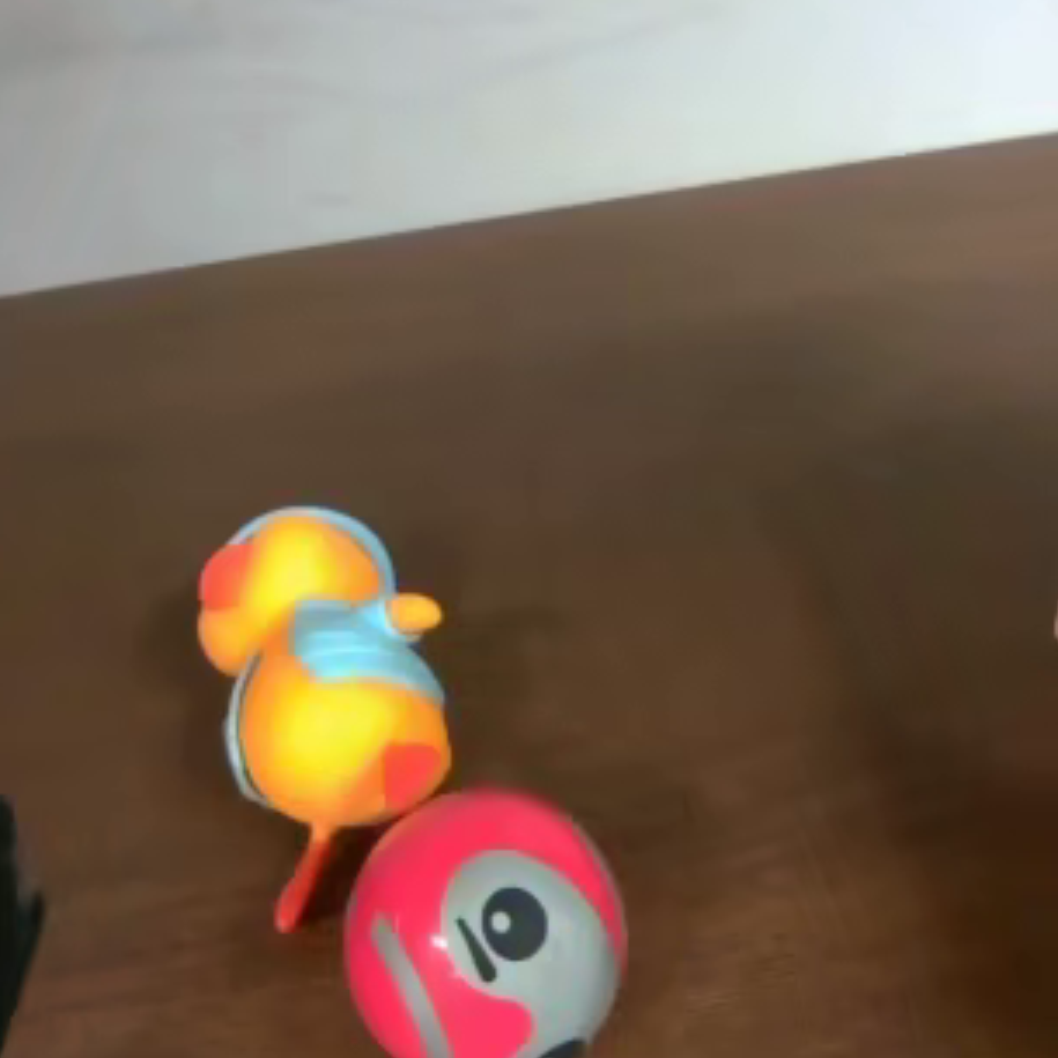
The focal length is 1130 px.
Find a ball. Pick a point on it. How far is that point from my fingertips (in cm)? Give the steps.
Where the fingertips would meet: at (566, 849), depth: about 9.5 cm
Ball: at (483, 931), depth: about 21.3 cm
Forward = object depth - fingertip depth = 21.3 - 9.5 = 11.8 cm
Right of the fingertips: about -1.7 cm
Down from the fingertips: about 5.8 cm
Distance = sqrt(forward^2 + right^2 + down^2) = sqrt(11.8^2 + (-1.7)^2 + 5.8^2) = 13.3 cm
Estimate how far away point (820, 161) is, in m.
0.640
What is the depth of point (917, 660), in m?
0.323
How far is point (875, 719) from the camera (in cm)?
30.7
